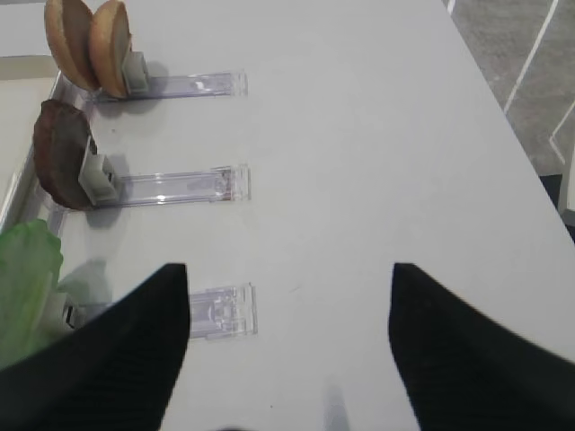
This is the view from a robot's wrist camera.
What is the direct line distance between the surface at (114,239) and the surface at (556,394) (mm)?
Estimated: 371 mm.
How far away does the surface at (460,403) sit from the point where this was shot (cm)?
7.8 cm or so.
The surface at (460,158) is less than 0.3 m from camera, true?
No.
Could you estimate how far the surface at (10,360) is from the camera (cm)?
About 26.2 cm.
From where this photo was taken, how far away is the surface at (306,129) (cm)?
Maybe 45.7 cm.
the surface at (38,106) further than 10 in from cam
Yes.
